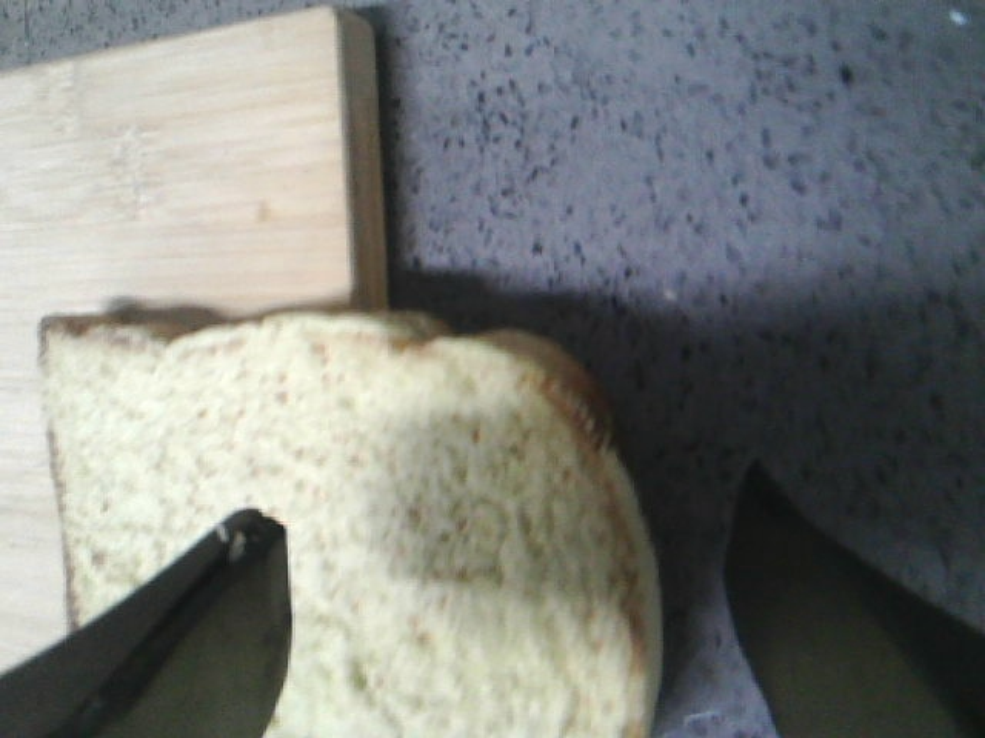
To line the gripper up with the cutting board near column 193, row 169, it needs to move 3 in left.
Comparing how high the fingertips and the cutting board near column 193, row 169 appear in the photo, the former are lower.
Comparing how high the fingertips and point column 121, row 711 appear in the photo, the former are higher.
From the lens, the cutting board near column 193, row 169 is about 7 in away.
